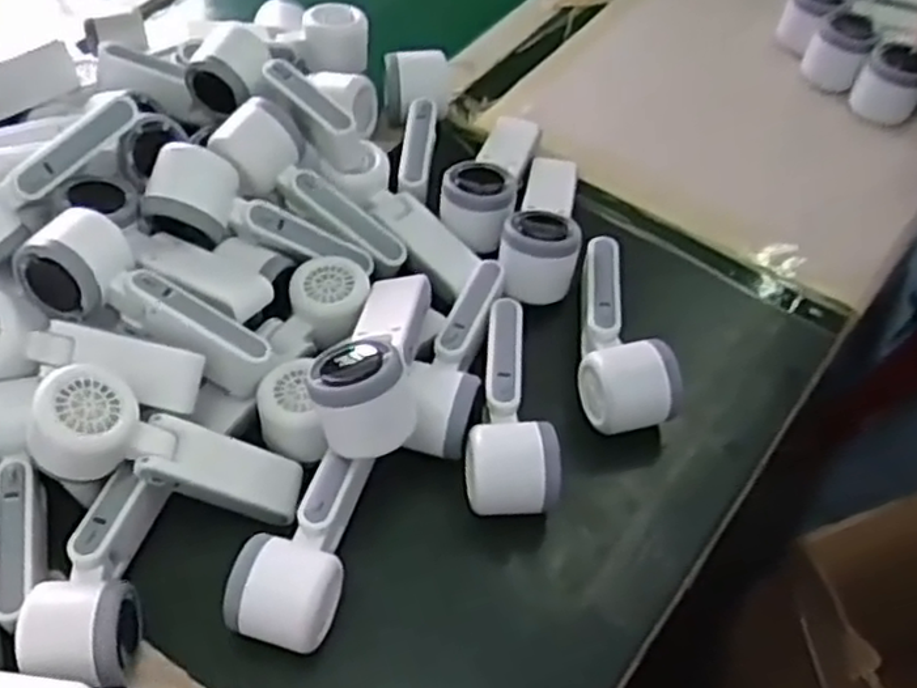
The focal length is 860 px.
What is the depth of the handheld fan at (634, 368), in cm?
62.1
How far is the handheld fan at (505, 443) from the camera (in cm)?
58.0
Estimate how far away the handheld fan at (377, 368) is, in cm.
55.5
